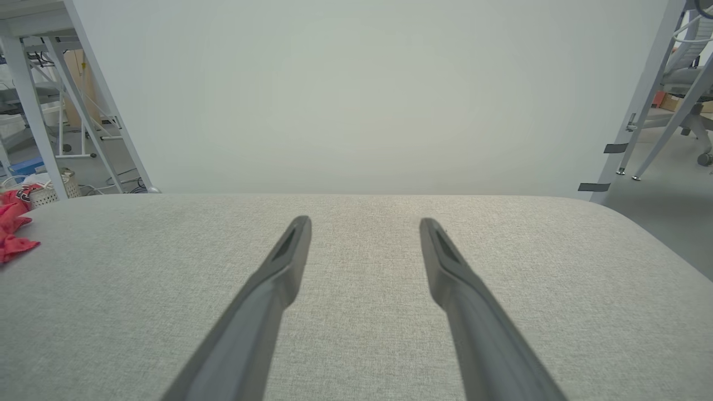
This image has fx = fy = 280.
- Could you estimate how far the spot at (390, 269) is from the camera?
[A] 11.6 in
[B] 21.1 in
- [A]
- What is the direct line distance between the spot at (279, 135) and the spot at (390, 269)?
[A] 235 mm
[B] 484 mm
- [B]
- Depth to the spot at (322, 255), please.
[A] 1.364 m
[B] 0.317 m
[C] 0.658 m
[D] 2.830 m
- [B]
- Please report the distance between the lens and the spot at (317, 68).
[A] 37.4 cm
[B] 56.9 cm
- [B]
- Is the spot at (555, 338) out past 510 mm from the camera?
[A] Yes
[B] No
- [B]
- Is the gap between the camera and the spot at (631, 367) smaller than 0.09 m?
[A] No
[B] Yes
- [A]
